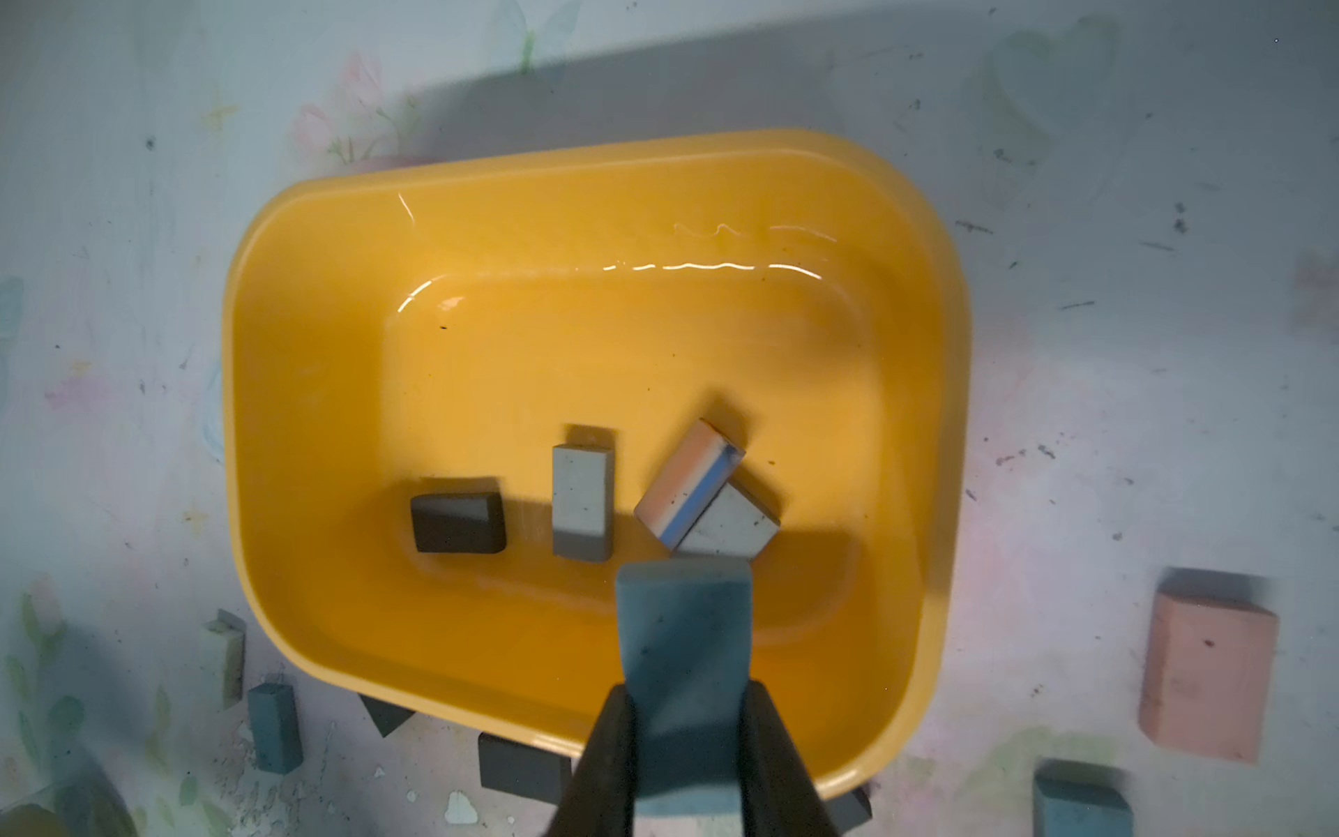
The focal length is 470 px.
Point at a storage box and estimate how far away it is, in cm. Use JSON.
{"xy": [239, 406], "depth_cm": 17.7}
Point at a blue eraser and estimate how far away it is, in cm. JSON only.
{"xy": [684, 631], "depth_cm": 8.4}
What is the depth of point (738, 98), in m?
0.18
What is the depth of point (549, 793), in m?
0.22
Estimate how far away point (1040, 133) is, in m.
0.15
